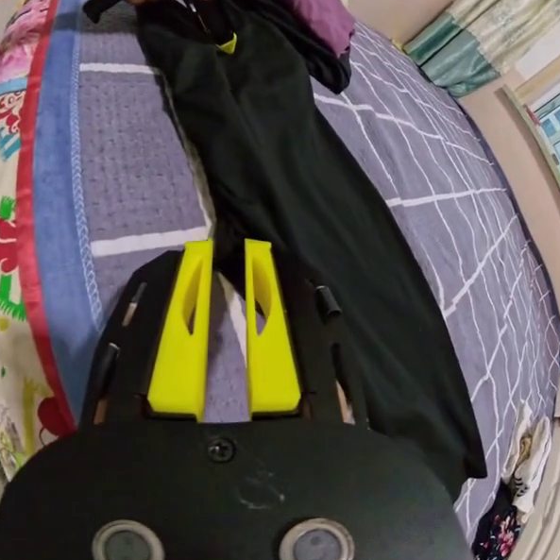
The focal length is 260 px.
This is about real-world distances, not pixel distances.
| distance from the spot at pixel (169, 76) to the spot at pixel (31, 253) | 18.9 centimetres |
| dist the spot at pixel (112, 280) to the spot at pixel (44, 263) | 4.4 centimetres |
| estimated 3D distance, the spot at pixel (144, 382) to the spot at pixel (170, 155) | 17.4 centimetres |
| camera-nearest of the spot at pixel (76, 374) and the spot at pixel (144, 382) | the spot at pixel (144, 382) |
